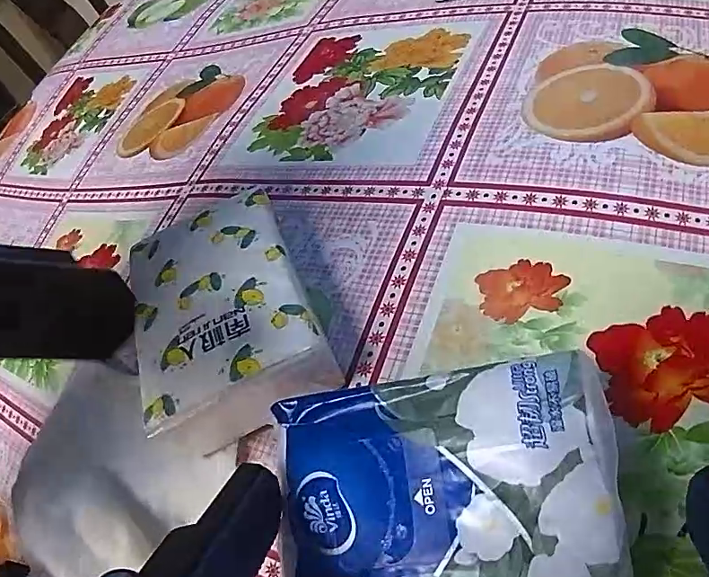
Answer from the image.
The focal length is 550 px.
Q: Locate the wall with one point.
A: This image doesn't seem to have a wall in it.
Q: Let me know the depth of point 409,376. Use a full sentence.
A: Point 409,376 sits 147 mm from the camera.
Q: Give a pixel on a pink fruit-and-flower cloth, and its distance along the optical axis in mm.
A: 690,236, 134 mm
